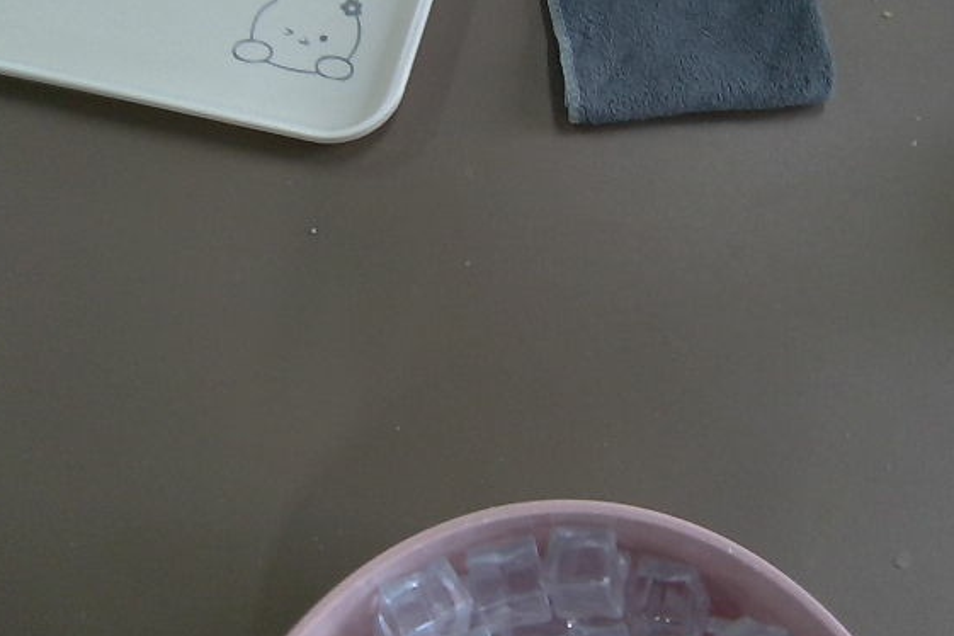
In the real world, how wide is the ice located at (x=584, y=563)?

Around 2.5 centimetres, I'd say.

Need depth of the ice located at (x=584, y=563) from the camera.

It's roughly 24.3 centimetres from the lens.

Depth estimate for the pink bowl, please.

Approximately 23.2 centimetres.

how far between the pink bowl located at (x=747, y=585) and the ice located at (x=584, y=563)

Roughly 4.9 centimetres in a straight line.

